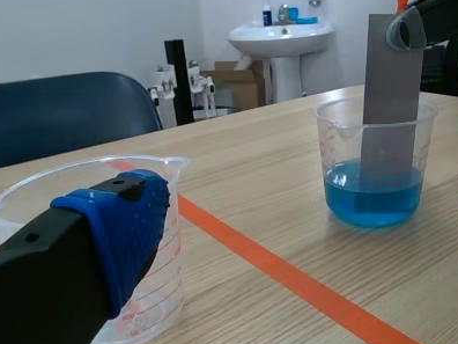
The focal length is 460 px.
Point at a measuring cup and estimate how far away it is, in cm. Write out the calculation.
Position in the image: (377, 195)
Edge pixels: (322, 162), (426, 162)
Size in the image = 426 - 322 = 104 px
Physical size: about 7.7 cm
Depth = focal length * physical size / size in the image = 460 * 7.7 / 104 = 34.1 cm
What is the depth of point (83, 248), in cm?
8.8
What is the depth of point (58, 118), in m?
0.716
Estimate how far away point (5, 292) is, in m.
0.069
